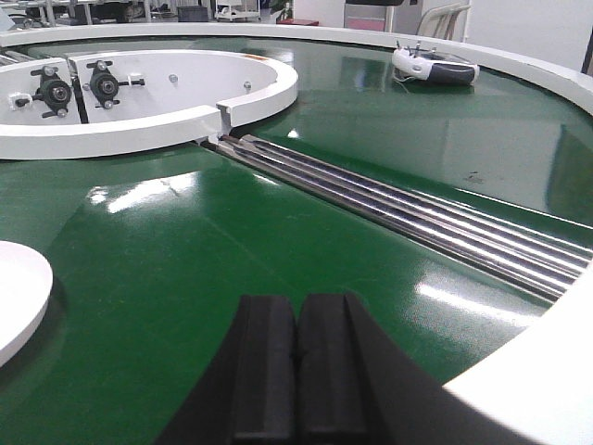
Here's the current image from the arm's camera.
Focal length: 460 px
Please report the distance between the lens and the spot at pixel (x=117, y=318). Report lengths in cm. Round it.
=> I'd estimate 34 cm.
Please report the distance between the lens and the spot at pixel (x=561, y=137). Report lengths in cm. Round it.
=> I'd estimate 67 cm.
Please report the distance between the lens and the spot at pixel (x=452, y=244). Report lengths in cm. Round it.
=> I'd estimate 42 cm.
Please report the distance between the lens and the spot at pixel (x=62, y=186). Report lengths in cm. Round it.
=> I'd estimate 53 cm.
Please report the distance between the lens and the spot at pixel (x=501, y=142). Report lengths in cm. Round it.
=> I'd estimate 65 cm.
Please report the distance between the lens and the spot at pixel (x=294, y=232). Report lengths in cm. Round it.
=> I'd estimate 44 cm.
